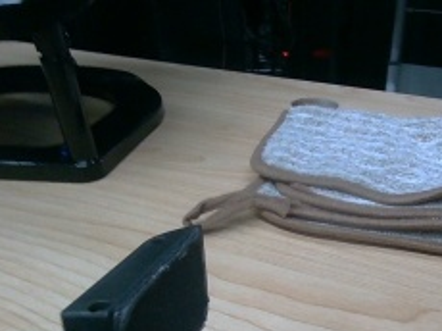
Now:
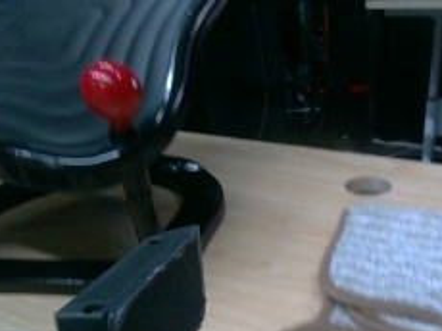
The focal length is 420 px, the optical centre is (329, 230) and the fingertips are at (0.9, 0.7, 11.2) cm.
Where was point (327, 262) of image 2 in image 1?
[261, 148]
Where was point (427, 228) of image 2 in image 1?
[367, 125]
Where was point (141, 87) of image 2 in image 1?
out of view
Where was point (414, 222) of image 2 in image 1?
[354, 119]
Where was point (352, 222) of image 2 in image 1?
[291, 118]
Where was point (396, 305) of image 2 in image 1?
[327, 179]
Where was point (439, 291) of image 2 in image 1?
[372, 171]
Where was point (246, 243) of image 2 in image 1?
[182, 142]
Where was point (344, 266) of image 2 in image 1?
[278, 150]
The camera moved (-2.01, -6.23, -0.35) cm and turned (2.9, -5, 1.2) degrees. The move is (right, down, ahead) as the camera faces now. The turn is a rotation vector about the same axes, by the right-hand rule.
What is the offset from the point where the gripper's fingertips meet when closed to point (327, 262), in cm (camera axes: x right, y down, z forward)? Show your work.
Match in image 1: (261, 148)
Lens distortion: small
Without the rotation = (261, 148) rotated by (-2.9, 5, -1.2) degrees = (297, 172)
Shift in y = 172 - 262 = -90 px
Pixels from centre = 172 - 230 = -58 px
Depth = (focal length × move down - pixels from centre × move ahead) / shift = (420 × (-6.23) - (-58) × (-0.35)) / (-90) = (-2616.6 - 20.3) / (-90) = -2636.9 / (-90) = 29.3 cm
Right of the camera = (x - centre x) × depth / focal length = (327 - 329) × 29.3 / 420 = -0.1 cm
Down from the camera = (y - centre y) × depth / focal length = (262 - 230) × 29.3 / 420 = 2.2 cm
From the fingertips = (right, down, depth) - fingertips = (-0.1, 2.2, 29.3) - (0.9, 0.7, 11.2) = (-1.0, 1.5, 18.1) cm
If I closed now, would that point be between the fingertips? no
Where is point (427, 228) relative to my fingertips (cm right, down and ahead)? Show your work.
Match in image 1: (367, 125)
Lens distortion: small
Without the rotation = (367, 125) rotated by (-2.9, 5, -1.2) degrees = (402, 145)
Shift in y = 145 - 228 = -83 px
Pixels from centre = 145 - 230 = -85 px
Depth = (focal length × move down - pixels from centre × move ahead) / shift = (420 × (-6.23) - (-85) × (-0.35)) / (-83) = (-2616.6 - 29.75) / (-83) = -2646.35 / (-83) = 31.9 cm
Right of the camera = (x - centre x) × depth / focal length = (427 - 329) × 31.9 / 420 = 7.4 cm
Down from the camera = (y - centre y) × depth / focal length = (228 - 230) × 31.9 / 420 = -0.2 cm
From the fingertips = (right, down, depth) - fingertips = (7.4, -0.2, 31.9) - (0.9, 0.7, 11.2) = (6.5, -0.9, 20.7) cm
If I closed now, would that point be between the fingertips? no
